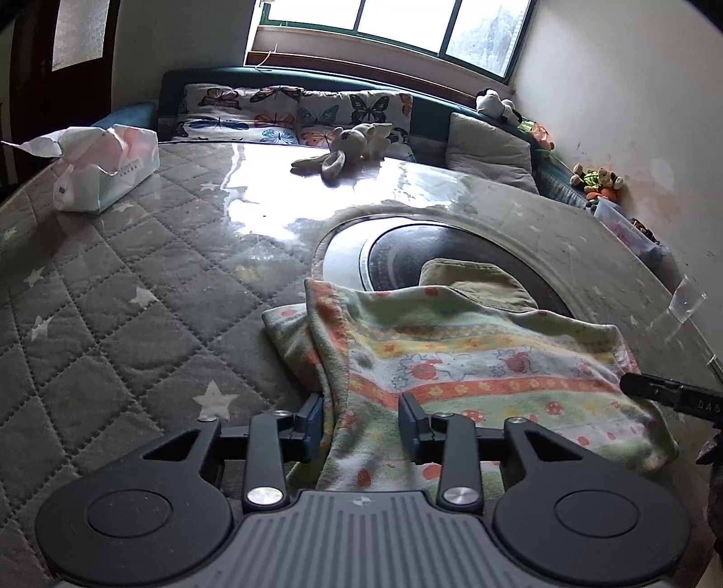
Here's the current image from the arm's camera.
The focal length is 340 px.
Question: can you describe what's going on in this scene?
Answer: a black gripper is in front of a patterned cloth lying on a table with a quilted, star-patterned surface. behind it there's a round dark inset, a soft toy and a white pack, with a cushioned seat under a window at the back. a few more toys sit along the right side.

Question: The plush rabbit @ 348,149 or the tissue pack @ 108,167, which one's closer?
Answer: It looks like the tissue pack is nearer.

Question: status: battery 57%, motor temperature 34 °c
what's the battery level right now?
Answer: the battery is at 57%.

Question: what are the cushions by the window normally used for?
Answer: they're for leaning or resting on to make a seat more comfortable.

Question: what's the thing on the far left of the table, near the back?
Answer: it's a white and pinkish soft pack that looks like tissues, with a sheet sticking out the top.

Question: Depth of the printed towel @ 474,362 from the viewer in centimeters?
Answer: 19.9 centimeters or so.

